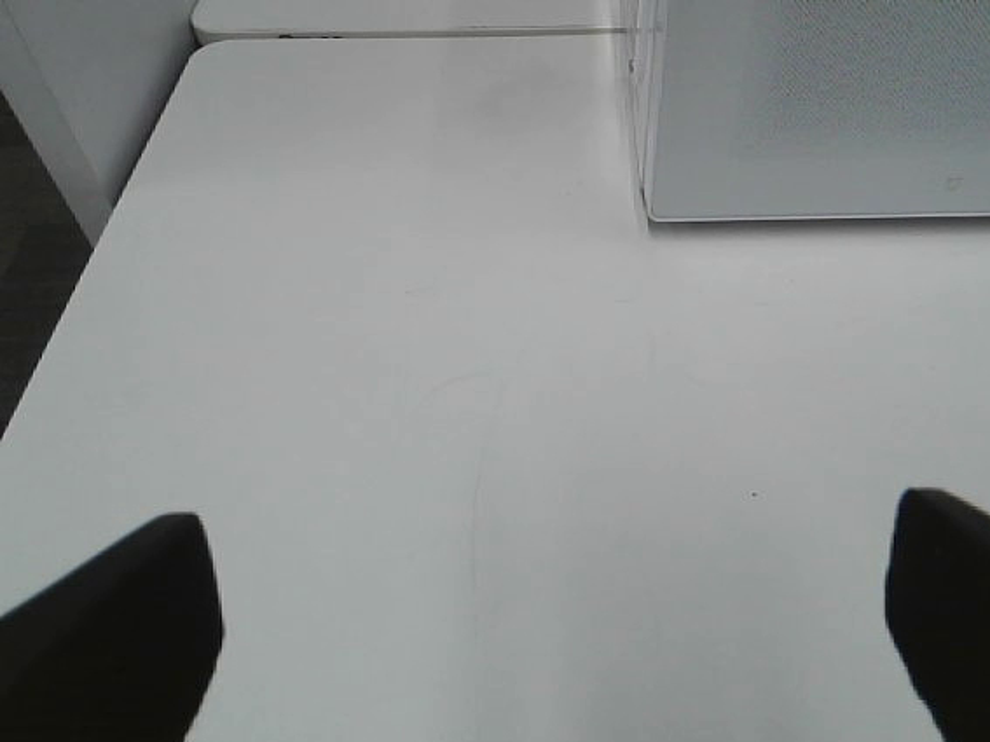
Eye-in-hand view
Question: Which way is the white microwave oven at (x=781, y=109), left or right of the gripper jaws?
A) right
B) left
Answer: A

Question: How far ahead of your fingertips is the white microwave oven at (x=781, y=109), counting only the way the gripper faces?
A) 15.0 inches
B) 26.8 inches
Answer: A

